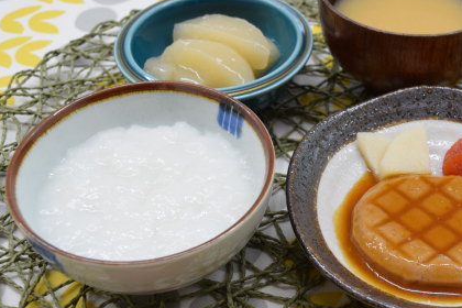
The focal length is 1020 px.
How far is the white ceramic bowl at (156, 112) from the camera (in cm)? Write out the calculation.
Edge pixels: (5, 184), (273, 184)
Actual span: about 13.3 cm
Span in the image = 273 - 5 = 268 px
Distance = focal length * actual span / span in the image = 1020 * 13.3 / 268 = 50.6 cm
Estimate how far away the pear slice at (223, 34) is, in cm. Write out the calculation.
Edge pixels: (175, 24), (273, 63)
Actual span: about 6.3 cm
Span in the image = sqrt((273 - 175)^2 + (63 - 24)^2) = 105 px
Distance = focal length * actual span / span in the image = 1020 * 6.3 / 105 = 61.2 cm
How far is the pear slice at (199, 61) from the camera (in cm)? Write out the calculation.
Edge pixels: (147, 61), (254, 79)
Actual span: about 6.3 cm
Span in the image = sqrt((254 - 147)^2 + (79 - 61)^2) = 109 px
Distance = focal length * actual span / span in the image = 1020 * 6.3 / 109 = 59.0 cm
